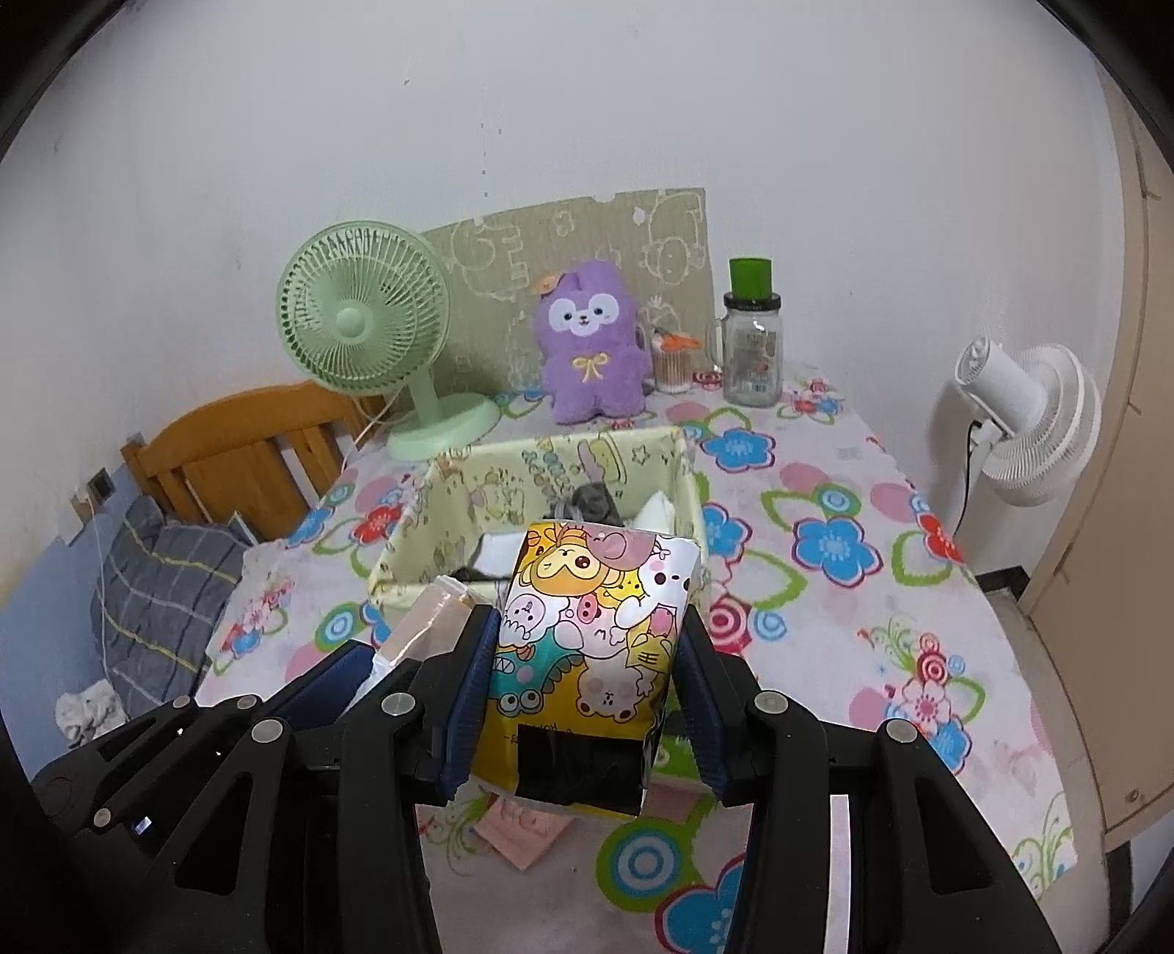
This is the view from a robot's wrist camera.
The estimated width of the purple plush toy is 12.5cm.
Comparing the purple plush toy with the yellow cartoon tissue pack, the object at greater depth is the purple plush toy.
Measured in 3D, the distance from the yellow cartoon tissue pack at pixel [596, 601] to the purple plush toy at pixel [596, 369] is 47.0cm.
